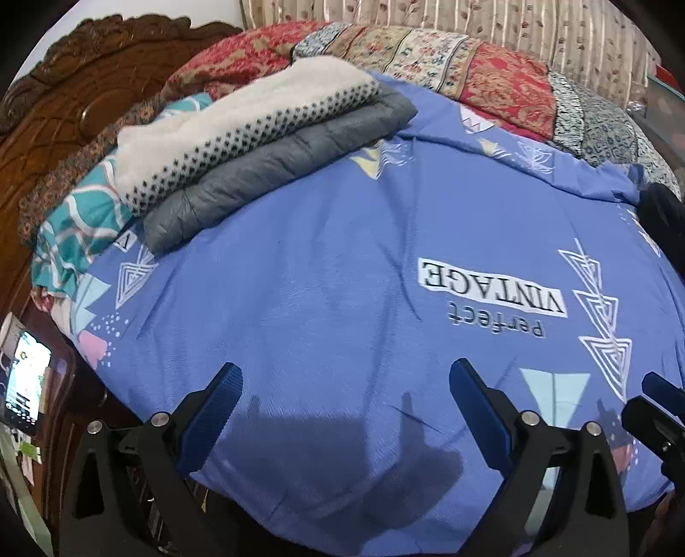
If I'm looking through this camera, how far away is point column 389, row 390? approx. 16.8 cm
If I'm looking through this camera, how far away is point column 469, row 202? approx. 28.8 cm
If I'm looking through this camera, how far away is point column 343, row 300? approx. 21.6 cm
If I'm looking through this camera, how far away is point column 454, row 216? approx. 27.0 cm
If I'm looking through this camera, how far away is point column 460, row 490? approx. 12.4 cm
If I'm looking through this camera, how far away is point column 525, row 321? approx. 19.6 cm
